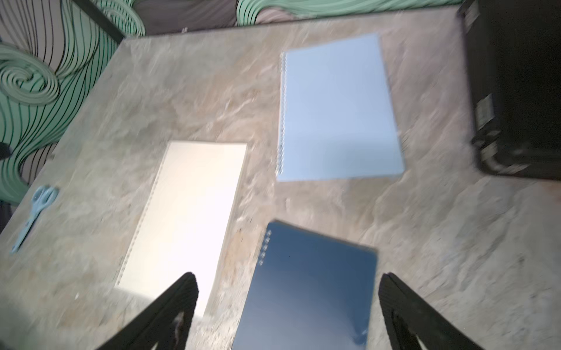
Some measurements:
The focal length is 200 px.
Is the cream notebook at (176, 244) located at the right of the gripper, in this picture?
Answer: no
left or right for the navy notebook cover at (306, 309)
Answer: right
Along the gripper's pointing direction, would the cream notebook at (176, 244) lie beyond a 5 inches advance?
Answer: yes
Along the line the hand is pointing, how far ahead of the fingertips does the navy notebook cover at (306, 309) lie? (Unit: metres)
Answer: 0.090
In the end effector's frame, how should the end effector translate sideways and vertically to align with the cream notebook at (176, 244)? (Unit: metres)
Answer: 0.181 left; 0.158 down
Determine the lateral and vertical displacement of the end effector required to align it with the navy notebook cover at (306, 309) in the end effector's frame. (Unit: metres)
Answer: 0.027 right; 0.170 down
